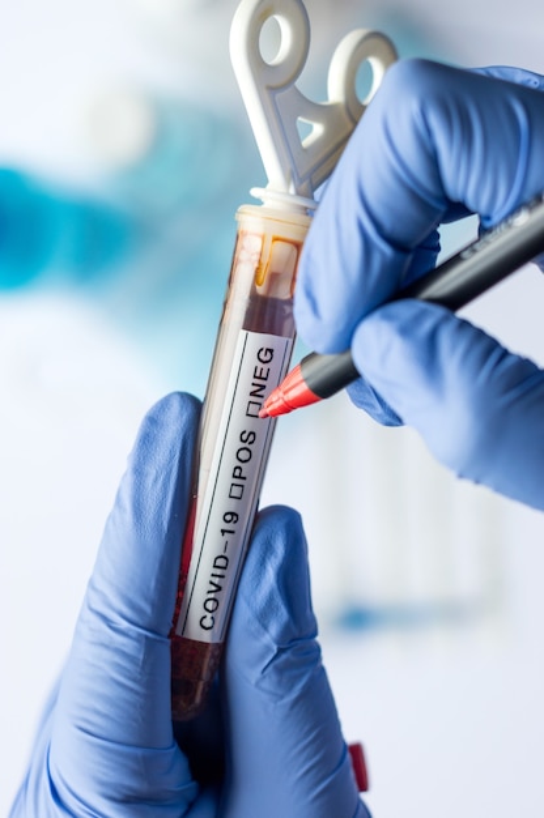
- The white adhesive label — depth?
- It's roughly 24.8 cm from the lens.
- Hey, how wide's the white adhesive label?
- roughly 0.9 cm
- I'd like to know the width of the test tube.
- Probably around 1.2 cm.
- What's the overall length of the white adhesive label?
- I'd put the white adhesive label at 5.6 cm.
